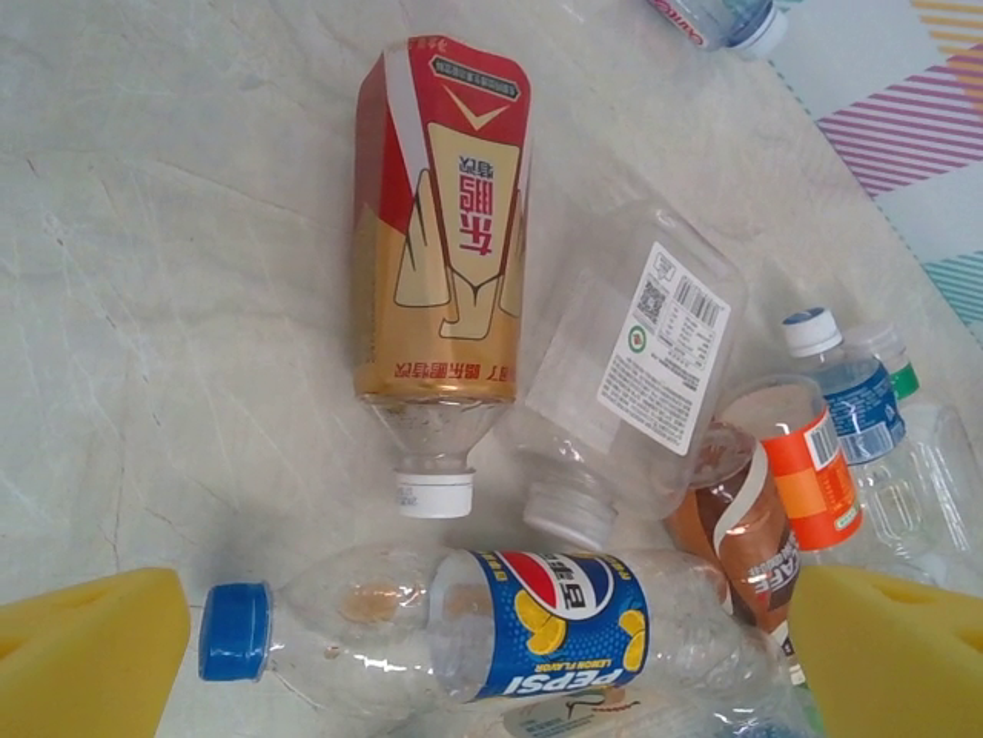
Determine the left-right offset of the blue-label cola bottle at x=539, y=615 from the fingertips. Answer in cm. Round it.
2 cm right
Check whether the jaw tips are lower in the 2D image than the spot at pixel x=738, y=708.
no
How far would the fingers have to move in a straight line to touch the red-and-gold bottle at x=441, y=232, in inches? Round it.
6 in
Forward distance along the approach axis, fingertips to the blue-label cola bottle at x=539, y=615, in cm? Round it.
10 cm
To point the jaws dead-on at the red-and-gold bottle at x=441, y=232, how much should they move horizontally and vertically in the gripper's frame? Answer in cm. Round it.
2 cm left / 2 cm up
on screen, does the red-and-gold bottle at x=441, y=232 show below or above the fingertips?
above
